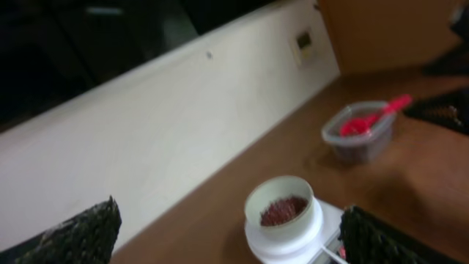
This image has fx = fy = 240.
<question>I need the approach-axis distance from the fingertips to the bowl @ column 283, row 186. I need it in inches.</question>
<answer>11.4 in</answer>
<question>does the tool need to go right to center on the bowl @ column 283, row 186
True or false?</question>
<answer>true</answer>
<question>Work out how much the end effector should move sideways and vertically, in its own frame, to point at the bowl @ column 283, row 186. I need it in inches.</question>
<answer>right 3.7 in, down 8.6 in</answer>
